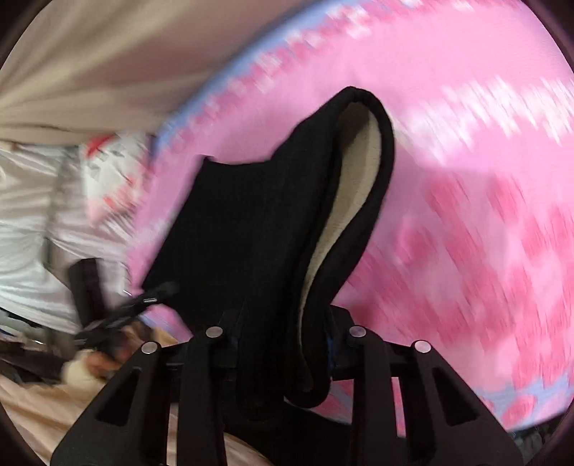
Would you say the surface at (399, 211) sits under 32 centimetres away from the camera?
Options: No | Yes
Yes
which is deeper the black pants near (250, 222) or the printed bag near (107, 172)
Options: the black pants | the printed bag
the printed bag
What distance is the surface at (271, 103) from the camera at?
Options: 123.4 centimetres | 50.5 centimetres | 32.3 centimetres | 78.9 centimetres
32.3 centimetres
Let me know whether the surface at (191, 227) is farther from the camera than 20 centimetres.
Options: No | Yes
Yes
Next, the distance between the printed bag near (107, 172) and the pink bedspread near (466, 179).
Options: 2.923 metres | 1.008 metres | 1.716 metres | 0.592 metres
1.008 metres
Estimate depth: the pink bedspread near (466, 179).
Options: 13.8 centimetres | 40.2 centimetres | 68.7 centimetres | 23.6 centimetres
13.8 centimetres
